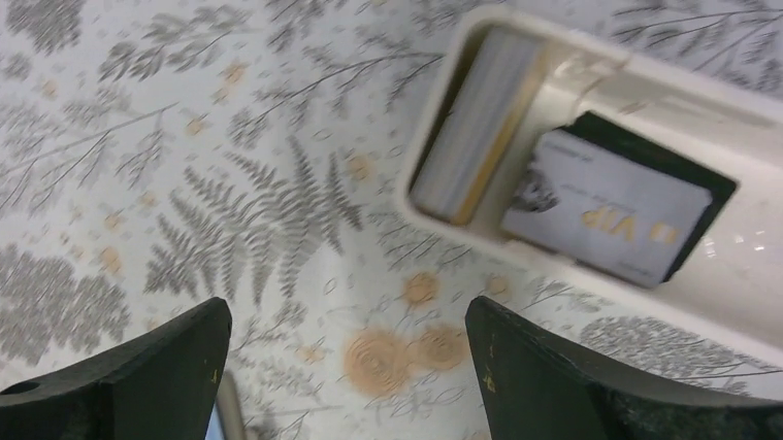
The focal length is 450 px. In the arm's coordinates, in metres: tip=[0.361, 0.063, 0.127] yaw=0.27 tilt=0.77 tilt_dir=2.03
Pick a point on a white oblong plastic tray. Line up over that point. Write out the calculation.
White oblong plastic tray: at (702, 117)
Where the gripper would land: (387, 257)
Offset right in the picture ≈ 0.146 m
Offset up in the picture ≈ 0.072 m
Picture right, in the arm's axes = (cos(yaw), sin(yaw)) = (cos(0.27), sin(0.27)) = (0.964, 0.267)
Picture up, in the arm's axes = (-sin(yaw), cos(yaw)) = (-0.267, 0.964)
Move = offset right × picture right + offset up × picture up = 0.146 × (0.964, 0.267) + 0.072 × (-0.267, 0.964) = (0.122, 0.108) m
New position = tip + move = (0.361, 0.063) + (0.122, 0.108) = (0.483, 0.171) m
Distance to move = √(0.122² + 0.108²) = 0.163 m
Lined up already (within 0.02 m)? 0.163 ≥ 0.02, so no
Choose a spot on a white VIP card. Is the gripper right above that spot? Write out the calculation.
White VIP card: at (608, 211)
Where the gripper would land: (387, 257)
Offset right in the picture ≈ 0.116 m
Offset up in the picture ≈ 0.028 m
Picture right, in the arm's axes = (cos(yaw), sin(yaw)) = (cos(0.27), sin(0.27)) = (0.964, 0.267)
Picture up, in the arm's axes = (-sin(yaw), cos(yaw)) = (-0.267, 0.964)
Move = offset right × picture right + offset up × picture up = 0.116 × (0.964, 0.267) + 0.028 × (-0.267, 0.964) = (0.104, 0.058) m
New position = tip + move = (0.361, 0.063) + (0.104, 0.058) = (0.465, 0.121) m
Distance to move = √(0.104² + 0.058²) = 0.119 m
Lined up (within 0.02 m)? 0.119 ≥ 0.02, so no
